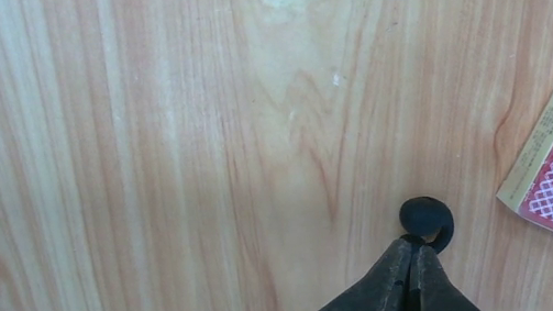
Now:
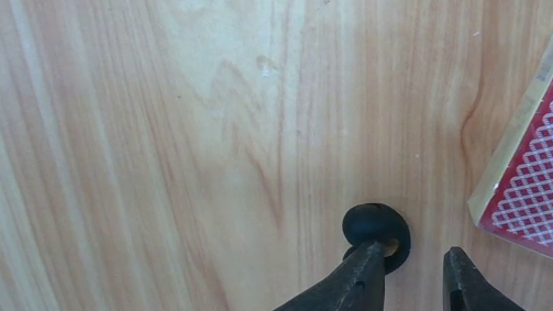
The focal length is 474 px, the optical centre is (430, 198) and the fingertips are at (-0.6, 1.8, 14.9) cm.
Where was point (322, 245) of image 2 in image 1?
[370, 236]
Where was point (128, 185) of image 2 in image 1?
[192, 183]
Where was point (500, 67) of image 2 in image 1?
[528, 84]
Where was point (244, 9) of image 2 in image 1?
[323, 25]
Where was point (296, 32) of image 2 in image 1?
[366, 48]
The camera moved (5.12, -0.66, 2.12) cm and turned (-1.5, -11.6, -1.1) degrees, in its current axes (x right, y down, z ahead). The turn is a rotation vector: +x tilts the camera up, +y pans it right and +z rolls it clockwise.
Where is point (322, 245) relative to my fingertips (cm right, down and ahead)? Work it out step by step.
In image 1: (370, 236)
Lens distortion: small
Corrected for the turn = (370, 236) rotated by (1.5, 11.6, 1.1) degrees = (466, 223)
Parallax in x = 466 - 322 = 144 px
Pixels from centre = 466 - 430 = 36 px
Depth = (focal length * move right - pixels from centre * move ahead) / parallax = (474 * 5.12 - 36 * 2.12) / 144 = (2426.88 - 76.32) / 144 = 2350.56 / 144 = 16.3 cm
Right of the camera = (x - centre x) * depth / focal length = (322 - 430) * 16.3 / 474 = -3.7 cm
Down from the camera = (y - centre y) * depth / focal length = (245 - 198) * 16.3 / 474 = 1.6 cm
Offset = (right, down, depth) - fingertips = (-3.7, 1.6, 16.3) - (-0.6, 1.8, 14.9) = (-3.1, -0.2, 1.4) cm
Between the fingers? maybe
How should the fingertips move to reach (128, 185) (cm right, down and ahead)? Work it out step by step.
In image 1: (192, 183)
Lens distortion: small
Corrected for the turn = (192, 183) rotated by (1.5, 11.6, 1.1) degrees = (303, 169)
Parallax in x = 303 - 128 = 175 px
Pixels from centre = 303 - 430 = -127 px
Depth = (focal length * move right - pixels from centre * move ahead) / parallax = (474 * 5.12 - (-127) * 2.12) / 175 = (2426.88 - (-269.24)) / 175 = 2696.12 / 175 = 15.4 cm
Right of the camera: about -10.0 cm
Down from the camera: about -0.4 cm
Offset = (right, down, depth) - fingertips = (-10.0, -0.4, 15.4) - (-0.6, 1.8, 14.9) = (-9.4, -2.2, 0.5) cm
Between the fingers? no
